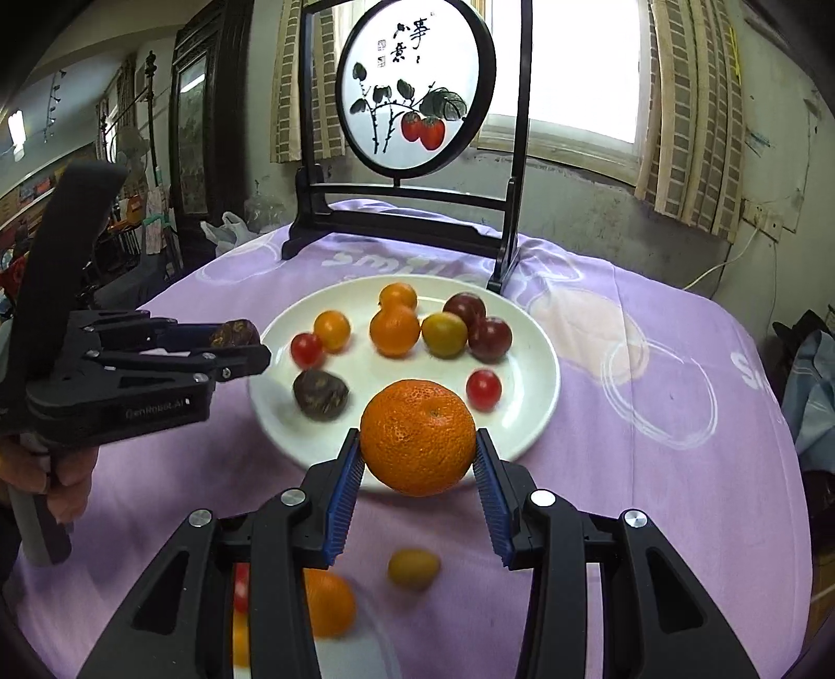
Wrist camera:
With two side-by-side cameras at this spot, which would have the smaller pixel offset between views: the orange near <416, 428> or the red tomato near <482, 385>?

the red tomato

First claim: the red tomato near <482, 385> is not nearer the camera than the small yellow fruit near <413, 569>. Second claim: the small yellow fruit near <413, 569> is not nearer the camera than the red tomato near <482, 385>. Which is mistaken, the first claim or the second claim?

the second claim

